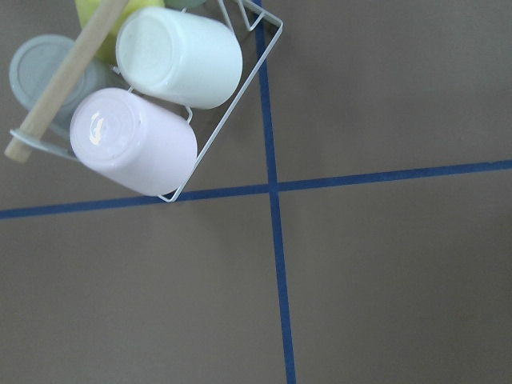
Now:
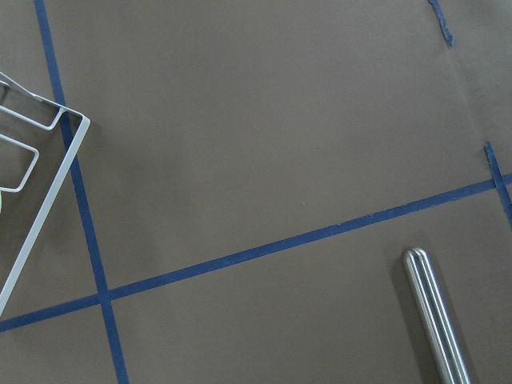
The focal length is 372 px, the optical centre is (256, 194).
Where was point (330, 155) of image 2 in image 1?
[495, 100]
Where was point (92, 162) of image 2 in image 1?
[278, 67]
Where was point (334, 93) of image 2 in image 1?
[509, 43]
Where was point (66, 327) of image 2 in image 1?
[238, 206]
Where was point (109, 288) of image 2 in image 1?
[278, 181]
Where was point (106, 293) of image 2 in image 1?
[275, 184]
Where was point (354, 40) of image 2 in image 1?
out of view
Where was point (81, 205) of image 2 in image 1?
[264, 104]
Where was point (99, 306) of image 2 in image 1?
[268, 194]
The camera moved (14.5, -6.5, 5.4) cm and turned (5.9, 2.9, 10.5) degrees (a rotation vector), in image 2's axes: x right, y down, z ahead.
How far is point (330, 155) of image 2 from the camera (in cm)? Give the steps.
Match in image 1: (495, 100)
Lens distortion: small
Corrected for the turn = (495, 100) rotated by (-5.9, -2.9, -10.5) degrees = (447, 104)
Parallax in x = 447 - 330 = 117 px
Pixels from centre = 447 - 256 = 191 px
Depth = (focal length * move right - pixels from centre * move ahead) / parallax = (372 * 14.5 - 191 * 5.4) / 117 = (5394 - 1031.4) / 117 = 4362.6 / 117 = 37.3 cm
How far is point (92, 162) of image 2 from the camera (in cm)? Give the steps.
Match in image 1: (278, 67)
Lens distortion: small
Corrected for the turn = (278, 67) rotated by (-5.9, -2.9, -10.5) degrees = (239, 108)
Parallax in x = 239 - 92 = 147 px
Pixels from centre = 239 - 256 = -17 px
Depth = (focal length * move right - pixels from centre * move ahead) / parallax = (372 * 14.5 - (-17) * 5.4) / 147 = (5394 - (-91.8)) / 147 = 5485.8 / 147 = 37.3 cm
